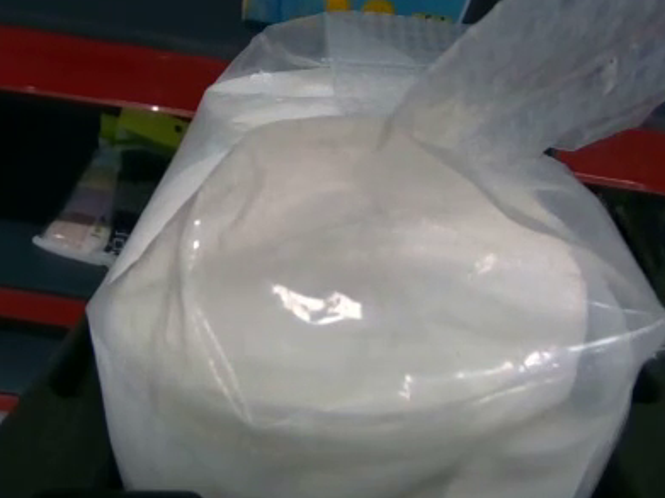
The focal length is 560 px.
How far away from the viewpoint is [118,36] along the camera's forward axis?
32.5cm

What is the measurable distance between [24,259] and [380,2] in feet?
1.906

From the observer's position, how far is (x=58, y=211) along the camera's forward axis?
69.8 cm

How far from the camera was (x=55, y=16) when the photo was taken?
1.067 ft

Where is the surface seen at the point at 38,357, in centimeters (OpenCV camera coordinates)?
(-54.4, 20.2, 97.7)

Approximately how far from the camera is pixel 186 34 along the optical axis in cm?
33.4

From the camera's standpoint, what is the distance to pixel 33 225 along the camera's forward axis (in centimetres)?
70.4

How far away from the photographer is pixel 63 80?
32.1 centimetres

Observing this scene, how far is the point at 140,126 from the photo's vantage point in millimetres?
722

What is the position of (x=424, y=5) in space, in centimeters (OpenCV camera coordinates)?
(5.0, -13.5, 31.3)

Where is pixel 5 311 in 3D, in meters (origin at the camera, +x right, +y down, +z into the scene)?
(-0.421, 0.081, 0.679)

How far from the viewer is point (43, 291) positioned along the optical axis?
0.667 metres

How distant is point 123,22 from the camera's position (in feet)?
1.087
